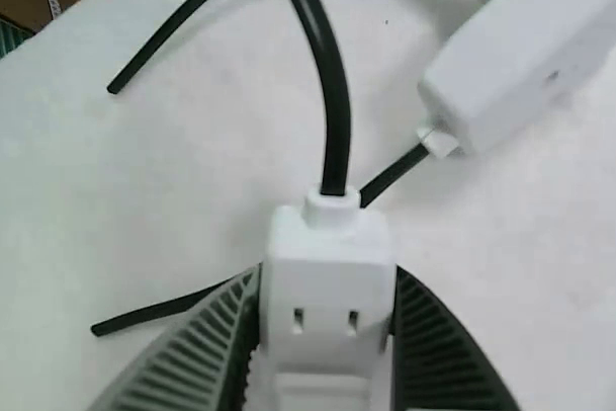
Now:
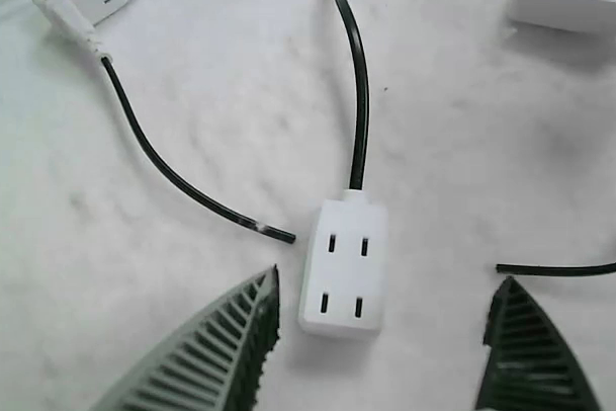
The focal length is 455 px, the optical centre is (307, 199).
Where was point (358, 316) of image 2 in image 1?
moved
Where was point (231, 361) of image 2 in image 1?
on the gripper
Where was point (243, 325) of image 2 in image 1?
on the gripper
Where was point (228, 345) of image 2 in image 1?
on the gripper
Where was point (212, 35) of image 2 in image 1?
out of view
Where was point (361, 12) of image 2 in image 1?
out of view
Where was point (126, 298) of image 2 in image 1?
out of view
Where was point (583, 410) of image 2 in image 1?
on the gripper
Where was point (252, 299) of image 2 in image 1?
on the gripper
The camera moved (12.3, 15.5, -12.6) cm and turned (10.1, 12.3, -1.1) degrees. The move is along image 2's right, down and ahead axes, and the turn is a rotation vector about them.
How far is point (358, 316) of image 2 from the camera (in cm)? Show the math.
Match in image 1: it moved, so can't triangulate
Estimated depth ≈ 15.7 cm
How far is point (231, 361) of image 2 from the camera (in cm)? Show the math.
Match in image 1: it moves with the camera, so can't triangulate
Estimated depth ≈ 9.3 cm
